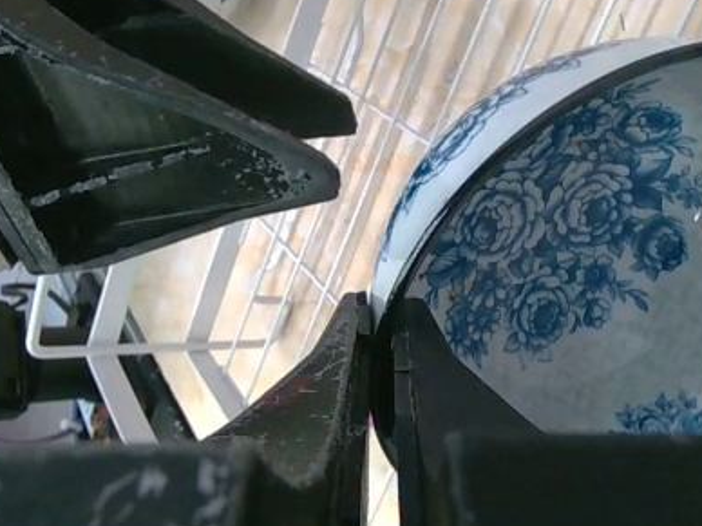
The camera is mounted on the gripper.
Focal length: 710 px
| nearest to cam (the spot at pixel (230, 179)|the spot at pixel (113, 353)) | spot at pixel (230, 179) |
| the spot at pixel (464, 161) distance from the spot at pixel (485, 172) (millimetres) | 5 |
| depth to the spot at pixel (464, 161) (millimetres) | 117 |
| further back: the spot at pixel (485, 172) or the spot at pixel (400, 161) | spot at pixel (400, 161) |
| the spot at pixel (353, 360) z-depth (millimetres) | 108 |
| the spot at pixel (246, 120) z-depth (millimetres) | 187 |
